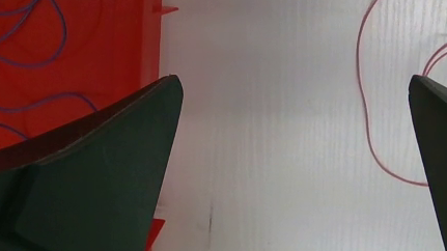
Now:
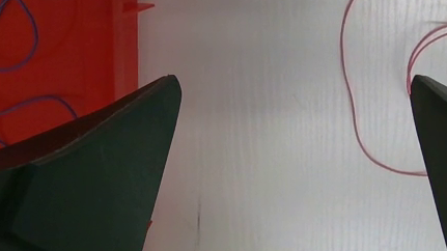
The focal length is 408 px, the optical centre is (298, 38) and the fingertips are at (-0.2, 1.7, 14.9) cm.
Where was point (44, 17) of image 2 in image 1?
[71, 16]
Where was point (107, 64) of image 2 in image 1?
[135, 63]
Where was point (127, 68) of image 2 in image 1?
[152, 69]
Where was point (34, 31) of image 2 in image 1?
[63, 29]
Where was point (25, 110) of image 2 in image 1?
[48, 106]
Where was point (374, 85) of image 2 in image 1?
[388, 94]
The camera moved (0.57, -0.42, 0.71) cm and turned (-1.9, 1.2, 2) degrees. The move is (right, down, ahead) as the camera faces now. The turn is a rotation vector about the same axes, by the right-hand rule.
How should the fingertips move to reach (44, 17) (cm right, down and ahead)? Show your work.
In image 1: (71, 16)
Lens distortion: small, but the point shifts too little to triangulate reliably
Depth ≈ 25.2 cm
Right of the camera ≈ -15.9 cm
Down from the camera ≈ -1.3 cm
Offset = (right, down, depth) - fingertips = (-15.9, -1.3, 25.2) - (-0.2, 1.7, 14.9) = (-15.7, -3.0, 10.3) cm
Between the fingers? no
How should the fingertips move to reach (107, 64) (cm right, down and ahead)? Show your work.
In image 1: (135, 63)
Lens distortion: small
With the camera's turn undone = (135, 63) rotated by (1.9, -1.2, -2) degrees = (126, 55)
Disparity in x = 126 - 107 = 19 px
Pixels from centre = 126 - 298 = -172 px
Depth = (focal length * move right - pixels from centre * move ahead) / disparity = (408 * 0.57 - (-172) * 0.71) / 19 = (232.56 - (-122.12)) / 19 = 354.68 / 19 = 18.7 cm
Right of the camera = (x - centre x) * depth / focal length = (107 - 298) * 18.7 / 408 = -8.8 cm
Down from the camera = (y - centre y) * depth / focal length = (64 - 38) * 18.7 / 408 = 1.2 cm
Offset = (right, down, depth) - fingertips = (-8.8, 1.2, 18.7) - (-0.2, 1.7, 14.9) = (-8.6, -0.5, 3.8) cm
Between the fingers? no
